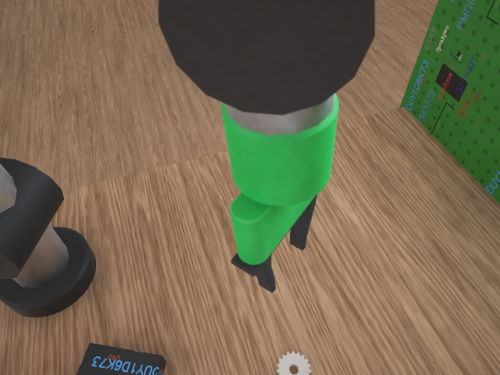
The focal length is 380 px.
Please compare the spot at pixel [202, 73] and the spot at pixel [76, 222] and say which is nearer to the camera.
the spot at pixel [202, 73]
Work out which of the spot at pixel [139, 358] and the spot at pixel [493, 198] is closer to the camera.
the spot at pixel [139, 358]
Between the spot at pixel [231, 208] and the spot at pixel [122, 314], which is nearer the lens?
the spot at pixel [231, 208]
